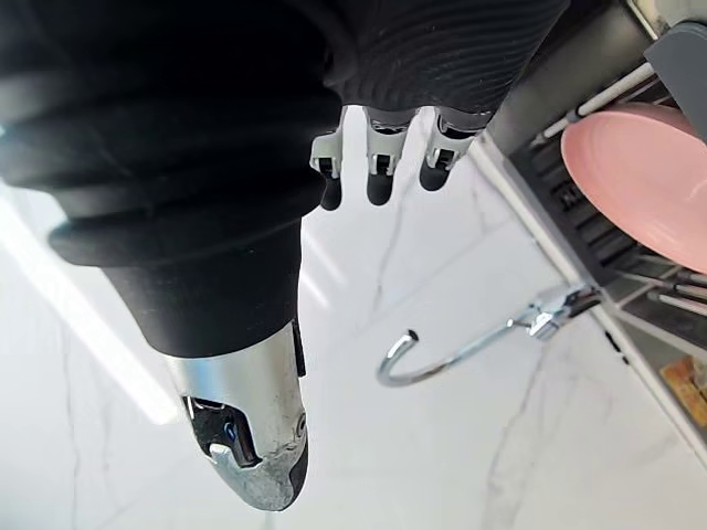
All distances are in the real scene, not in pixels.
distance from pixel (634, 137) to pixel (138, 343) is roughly 0.72m
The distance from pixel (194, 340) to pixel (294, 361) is 0.02m.
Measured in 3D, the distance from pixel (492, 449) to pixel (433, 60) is 0.73m.
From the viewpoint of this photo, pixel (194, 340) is 0.06m away.
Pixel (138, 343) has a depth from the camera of 0.60m.
